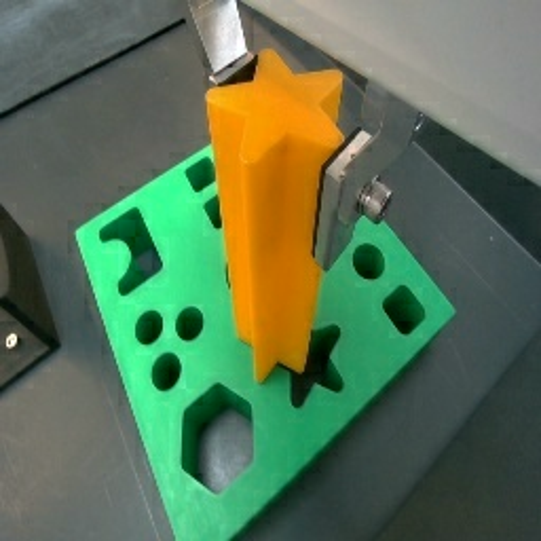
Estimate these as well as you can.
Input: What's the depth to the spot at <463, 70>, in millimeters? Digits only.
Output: 63
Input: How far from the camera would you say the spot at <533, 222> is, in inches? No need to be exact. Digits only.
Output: 12
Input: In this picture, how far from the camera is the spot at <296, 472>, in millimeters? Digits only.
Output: 203
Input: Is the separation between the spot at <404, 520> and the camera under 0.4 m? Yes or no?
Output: yes
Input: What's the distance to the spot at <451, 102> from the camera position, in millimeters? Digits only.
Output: 68
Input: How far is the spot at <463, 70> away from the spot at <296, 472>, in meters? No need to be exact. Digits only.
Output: 0.19
